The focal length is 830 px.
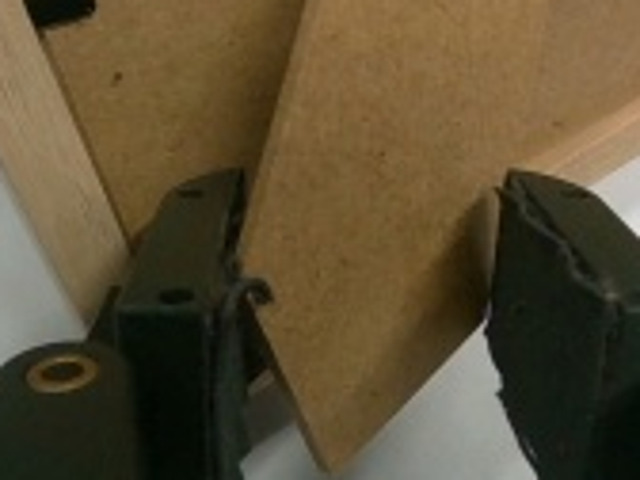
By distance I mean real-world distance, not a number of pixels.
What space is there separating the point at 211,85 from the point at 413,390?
49mm

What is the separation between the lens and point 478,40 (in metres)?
0.098

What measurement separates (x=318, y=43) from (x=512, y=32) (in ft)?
0.089

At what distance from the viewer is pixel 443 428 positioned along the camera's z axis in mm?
135

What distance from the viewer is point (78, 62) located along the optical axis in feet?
0.313

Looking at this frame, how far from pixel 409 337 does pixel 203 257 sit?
0.030m

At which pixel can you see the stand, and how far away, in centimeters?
[405, 100], 9.4 centimeters

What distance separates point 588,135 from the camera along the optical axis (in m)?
0.157

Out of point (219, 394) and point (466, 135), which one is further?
point (466, 135)

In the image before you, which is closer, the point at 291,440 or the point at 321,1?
the point at 321,1

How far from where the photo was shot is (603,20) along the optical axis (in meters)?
0.148

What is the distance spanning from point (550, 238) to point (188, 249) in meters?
0.037

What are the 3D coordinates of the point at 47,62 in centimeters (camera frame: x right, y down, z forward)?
(-2.9, -1.9, 8.7)

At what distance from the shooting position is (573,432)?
81mm

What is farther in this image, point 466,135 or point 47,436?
point 466,135

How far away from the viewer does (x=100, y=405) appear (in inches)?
2.61

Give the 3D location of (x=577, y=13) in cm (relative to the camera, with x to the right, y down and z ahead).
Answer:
(4.5, -4.0, 14.4)

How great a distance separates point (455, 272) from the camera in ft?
0.335
